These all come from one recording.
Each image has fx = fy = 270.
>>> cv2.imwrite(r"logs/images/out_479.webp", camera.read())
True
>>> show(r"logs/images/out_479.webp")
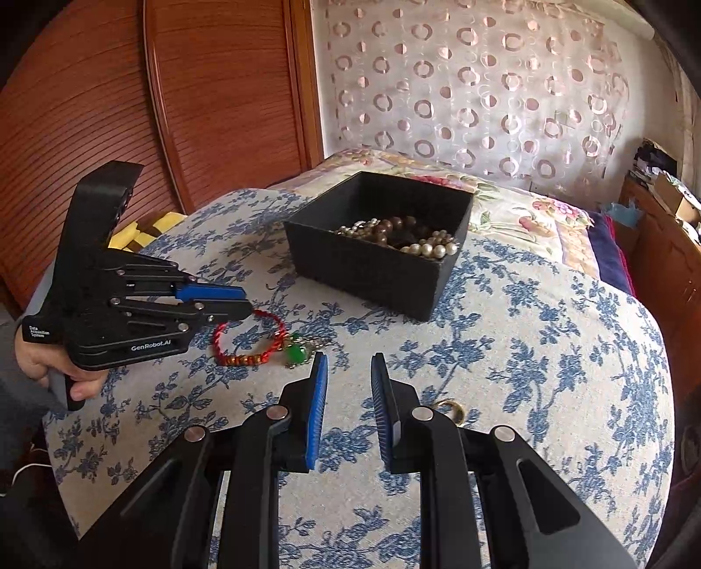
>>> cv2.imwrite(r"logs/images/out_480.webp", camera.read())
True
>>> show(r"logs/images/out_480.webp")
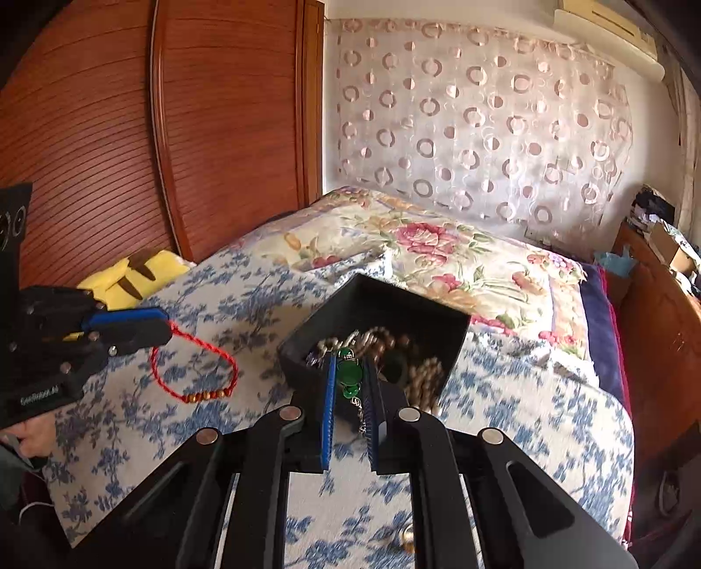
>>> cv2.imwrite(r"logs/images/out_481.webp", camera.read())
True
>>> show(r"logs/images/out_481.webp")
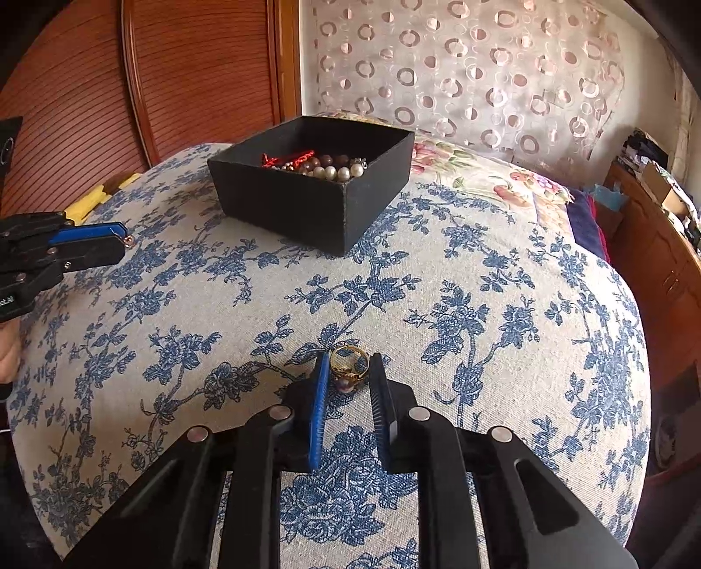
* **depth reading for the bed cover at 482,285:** 17 centimeters
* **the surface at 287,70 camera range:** 152 centimeters
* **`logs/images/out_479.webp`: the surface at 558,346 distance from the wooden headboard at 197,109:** 111 centimeters
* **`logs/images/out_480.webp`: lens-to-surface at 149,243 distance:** 72 centimeters
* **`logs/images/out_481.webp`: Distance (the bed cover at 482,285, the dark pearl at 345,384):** 11 centimeters
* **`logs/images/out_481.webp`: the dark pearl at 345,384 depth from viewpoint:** 12 centimeters
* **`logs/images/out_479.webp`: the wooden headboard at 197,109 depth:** 67 centimeters
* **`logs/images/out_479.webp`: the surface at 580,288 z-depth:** 20 centimeters
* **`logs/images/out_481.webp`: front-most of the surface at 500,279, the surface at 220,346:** The surface at 220,346
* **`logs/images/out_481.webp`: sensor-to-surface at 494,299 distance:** 16 centimeters
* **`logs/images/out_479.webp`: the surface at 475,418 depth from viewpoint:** 14 centimeters
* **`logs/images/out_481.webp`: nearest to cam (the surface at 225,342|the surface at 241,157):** The surface at 225,342
